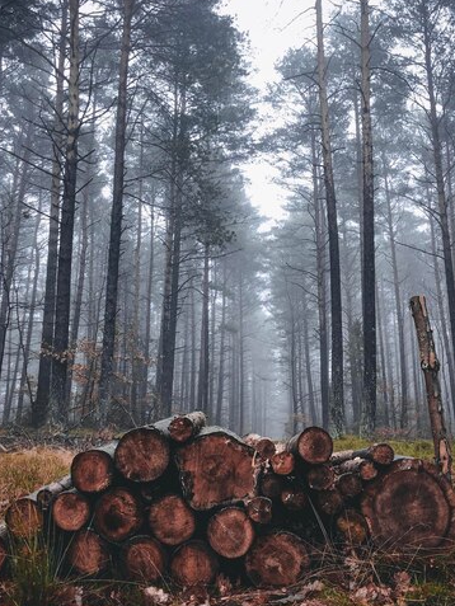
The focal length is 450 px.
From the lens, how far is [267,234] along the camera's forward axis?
32.5 meters

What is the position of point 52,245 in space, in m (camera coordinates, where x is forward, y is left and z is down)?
(15.40, 6.02, -1.95)

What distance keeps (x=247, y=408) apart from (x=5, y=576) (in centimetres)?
4717

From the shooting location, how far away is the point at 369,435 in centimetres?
1111

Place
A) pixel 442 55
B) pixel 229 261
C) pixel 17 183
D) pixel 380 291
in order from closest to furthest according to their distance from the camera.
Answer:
pixel 442 55, pixel 17 183, pixel 229 261, pixel 380 291

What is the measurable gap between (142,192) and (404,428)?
1828cm

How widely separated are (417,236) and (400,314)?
14.9m

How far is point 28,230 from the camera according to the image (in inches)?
1271

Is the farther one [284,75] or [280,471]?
[284,75]

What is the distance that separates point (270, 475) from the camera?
11.9 ft

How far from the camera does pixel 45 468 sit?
5465mm

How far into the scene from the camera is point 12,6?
12.6 metres

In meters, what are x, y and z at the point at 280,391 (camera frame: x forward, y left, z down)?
(73.83, -8.80, 14.92)

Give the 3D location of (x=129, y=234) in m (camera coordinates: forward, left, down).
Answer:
(35.36, 7.78, -5.37)

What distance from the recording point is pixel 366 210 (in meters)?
12.4

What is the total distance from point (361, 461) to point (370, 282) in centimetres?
928

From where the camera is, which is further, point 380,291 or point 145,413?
point 380,291

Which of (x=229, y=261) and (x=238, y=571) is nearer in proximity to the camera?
(x=238, y=571)

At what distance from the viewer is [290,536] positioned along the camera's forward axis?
3.39 m

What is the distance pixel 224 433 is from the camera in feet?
11.6

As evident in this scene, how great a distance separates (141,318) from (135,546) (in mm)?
31671

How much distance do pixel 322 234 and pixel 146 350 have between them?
393 inches

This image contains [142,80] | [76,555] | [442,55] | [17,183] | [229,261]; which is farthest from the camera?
[229,261]
